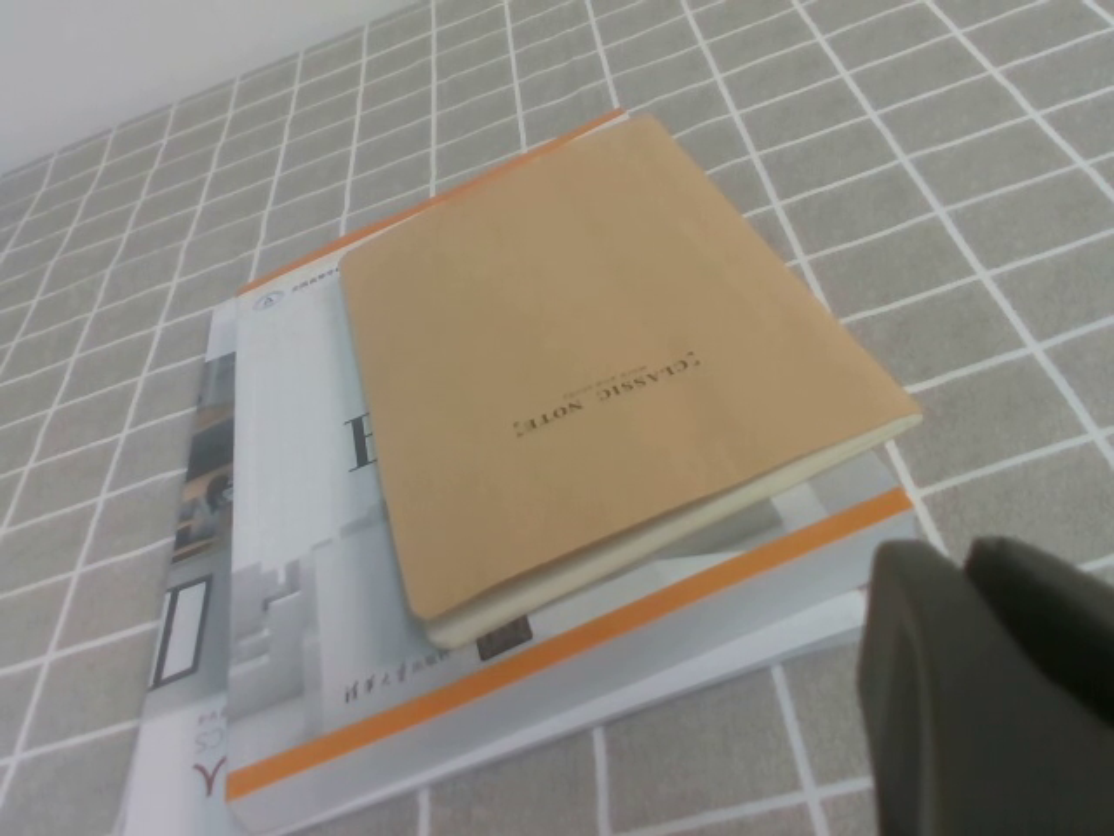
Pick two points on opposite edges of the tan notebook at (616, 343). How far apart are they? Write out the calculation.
Real size ≈ 14.4 cm
Edges: (380, 459), (782, 263)
Size in pixels = √((782 - 380)² + (459 - 263)²) = 447 px
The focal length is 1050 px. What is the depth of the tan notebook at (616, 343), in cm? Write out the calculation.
Distance from the camera = focal length · real size / size in pixels = 1050 · 14.4 / 447 = 33.8 cm
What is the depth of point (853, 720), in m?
0.25
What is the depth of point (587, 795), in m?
0.26
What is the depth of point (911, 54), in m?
0.44
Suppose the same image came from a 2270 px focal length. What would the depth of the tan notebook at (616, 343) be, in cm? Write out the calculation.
Distance from the camera = focal length · real size / size in pixels = 2270 · 14.4 / 447 = 73.1 cm
